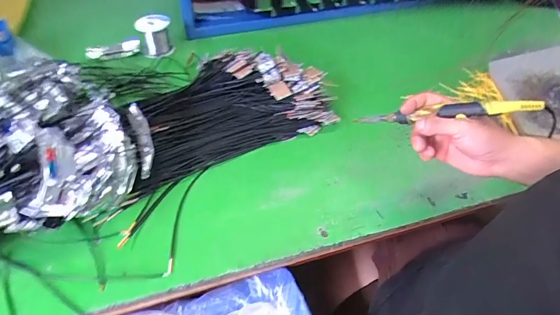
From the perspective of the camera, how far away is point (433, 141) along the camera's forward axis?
0.430 meters

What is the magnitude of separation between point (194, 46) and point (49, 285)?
59.3 cm

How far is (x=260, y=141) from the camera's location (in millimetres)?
543

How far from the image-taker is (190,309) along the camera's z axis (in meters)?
0.401

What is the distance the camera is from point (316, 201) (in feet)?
1.551

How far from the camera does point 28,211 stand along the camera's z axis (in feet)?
1.339

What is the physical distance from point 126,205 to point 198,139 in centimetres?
13.7

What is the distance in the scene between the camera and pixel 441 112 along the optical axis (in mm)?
410

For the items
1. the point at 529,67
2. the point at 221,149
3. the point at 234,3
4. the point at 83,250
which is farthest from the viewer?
the point at 234,3

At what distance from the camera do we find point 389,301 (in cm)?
43.0

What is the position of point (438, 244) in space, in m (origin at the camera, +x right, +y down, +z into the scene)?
(0.210, 0.116, 0.479)

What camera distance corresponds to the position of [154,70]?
0.687 m

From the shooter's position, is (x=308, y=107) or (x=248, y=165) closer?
(x=248, y=165)

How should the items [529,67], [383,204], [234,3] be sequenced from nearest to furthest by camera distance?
[383,204]
[529,67]
[234,3]

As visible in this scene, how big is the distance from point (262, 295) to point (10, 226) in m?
0.293

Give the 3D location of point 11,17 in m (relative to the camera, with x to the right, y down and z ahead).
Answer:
(-0.891, -0.465, 1.189)

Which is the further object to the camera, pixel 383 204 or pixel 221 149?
pixel 221 149

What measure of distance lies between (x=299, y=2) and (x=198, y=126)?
15.92 inches

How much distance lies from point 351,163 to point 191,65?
1.296ft

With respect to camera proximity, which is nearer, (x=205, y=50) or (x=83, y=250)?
(x=83, y=250)

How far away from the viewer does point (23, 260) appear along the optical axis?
41.4cm

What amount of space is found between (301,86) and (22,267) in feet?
1.448

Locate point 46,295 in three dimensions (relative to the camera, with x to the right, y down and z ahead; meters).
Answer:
(-0.251, 0.149, 0.384)
